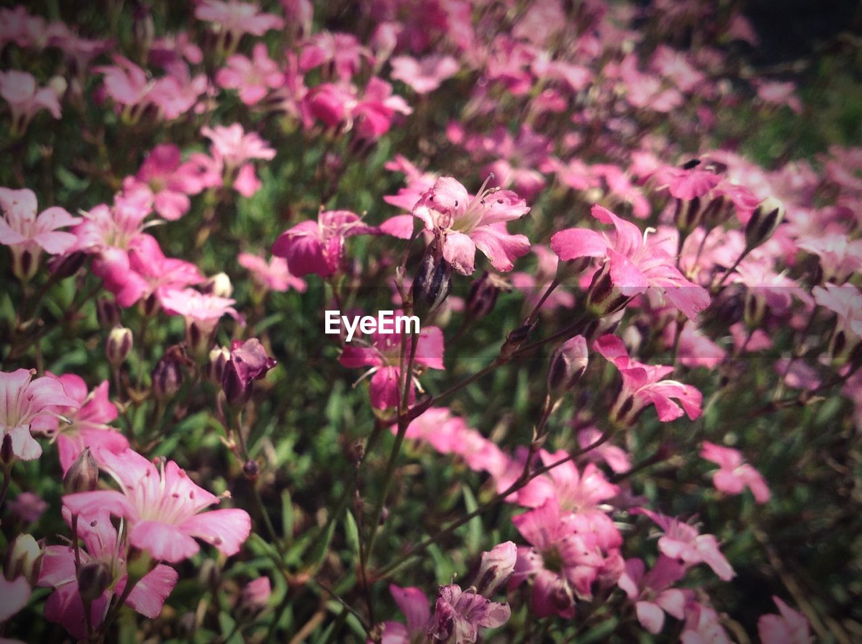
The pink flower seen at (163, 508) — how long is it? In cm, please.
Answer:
1.8
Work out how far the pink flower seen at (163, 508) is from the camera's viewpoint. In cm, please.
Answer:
8.6
